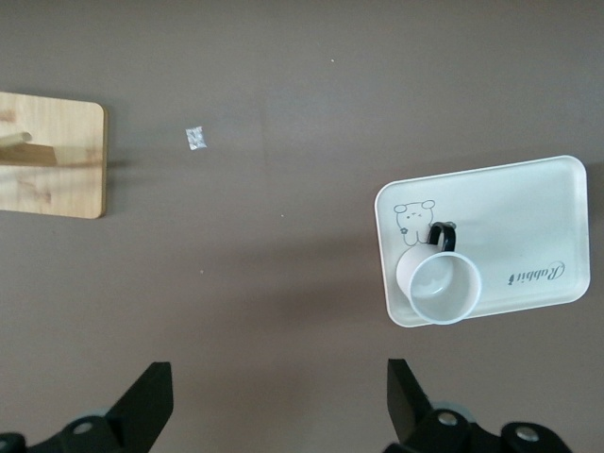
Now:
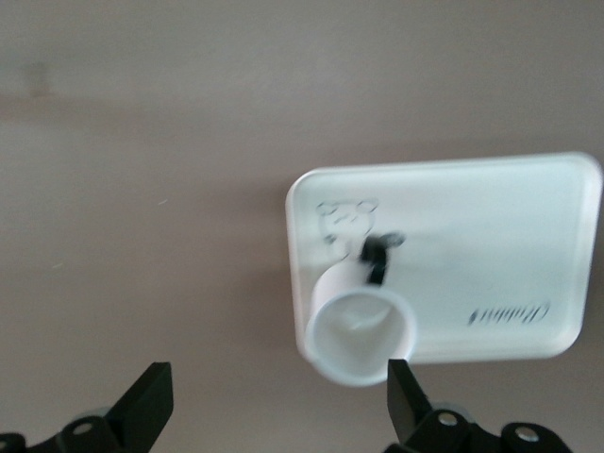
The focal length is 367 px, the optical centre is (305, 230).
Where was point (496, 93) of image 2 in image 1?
[507, 121]
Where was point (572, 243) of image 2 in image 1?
[573, 217]
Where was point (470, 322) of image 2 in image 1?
[510, 282]
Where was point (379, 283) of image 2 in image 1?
[453, 251]
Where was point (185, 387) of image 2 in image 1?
[300, 359]
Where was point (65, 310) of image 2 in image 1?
[208, 304]
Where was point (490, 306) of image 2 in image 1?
[522, 269]
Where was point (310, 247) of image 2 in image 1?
[390, 238]
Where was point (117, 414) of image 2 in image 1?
on the gripper
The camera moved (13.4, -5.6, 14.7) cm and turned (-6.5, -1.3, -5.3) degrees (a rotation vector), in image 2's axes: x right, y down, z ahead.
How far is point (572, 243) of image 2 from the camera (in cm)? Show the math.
Same point in image 1: (573, 217)
Lens distortion: small
Corrected for the turn = (573, 217) rotated by (6.5, 1.3, 5.3) degrees = (590, 200)
Parallax in y = 200 - 243 = -43 px
Pixels from centre = 200 - 230 = -30 px
Depth = (focal length * move down - pixels from centre * move ahead) / parallax = (367 * (-5.6) - (-30) * 14.7) / (-43) = (-2055.2 - (-441)) / (-43) = -1614.2 / (-43) = 37.5 cm
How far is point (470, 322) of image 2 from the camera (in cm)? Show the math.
Same point in image 1: (510, 282)
Lens distortion: small
Corrected for the turn = (510, 282) rotated by (6.5, 1.3, 5.3) degrees = (515, 260)
Parallax in y = 260 - 322 = -62 px
Pixels from centre = 260 - 230 = 30 px
Depth = (focal length * move down - pixels from centre * move ahead) / parallax = (367 * (-5.6) - 30 * 14.7) / (-62) = (-2055.2 - 441) / (-62) = -2496.2 / (-62) = 40.3 cm
